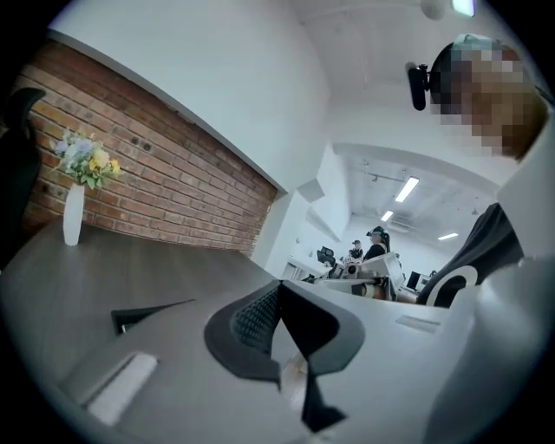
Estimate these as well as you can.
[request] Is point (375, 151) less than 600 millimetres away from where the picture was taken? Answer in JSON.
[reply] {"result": false}
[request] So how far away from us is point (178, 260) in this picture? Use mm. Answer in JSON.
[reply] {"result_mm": 520}
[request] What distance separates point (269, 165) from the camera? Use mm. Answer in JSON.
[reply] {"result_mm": 902}
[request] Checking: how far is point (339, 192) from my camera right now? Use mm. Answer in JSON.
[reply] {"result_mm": 2490}
